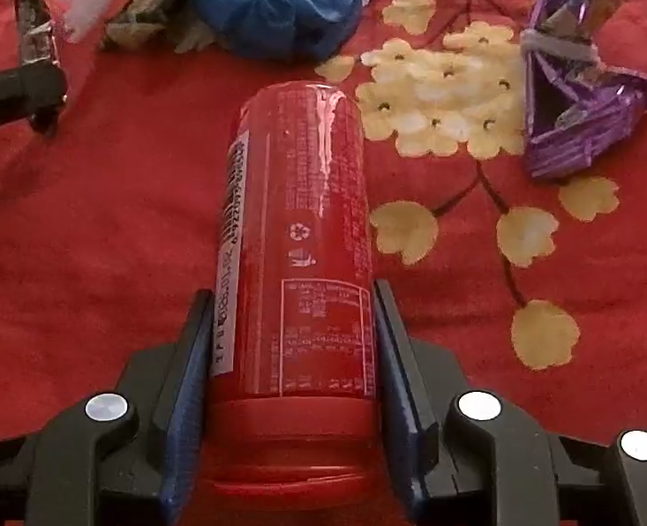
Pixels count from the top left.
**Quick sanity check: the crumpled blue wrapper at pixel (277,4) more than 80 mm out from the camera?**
Yes.

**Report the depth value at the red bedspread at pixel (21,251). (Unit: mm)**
About 176 mm from the camera.

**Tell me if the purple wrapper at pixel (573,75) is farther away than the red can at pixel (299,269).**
Yes.

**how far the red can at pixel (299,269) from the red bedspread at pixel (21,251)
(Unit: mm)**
I get 128 mm.

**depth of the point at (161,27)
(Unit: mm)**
About 200 mm from the camera.

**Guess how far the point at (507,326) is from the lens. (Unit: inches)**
About 4.9 in.

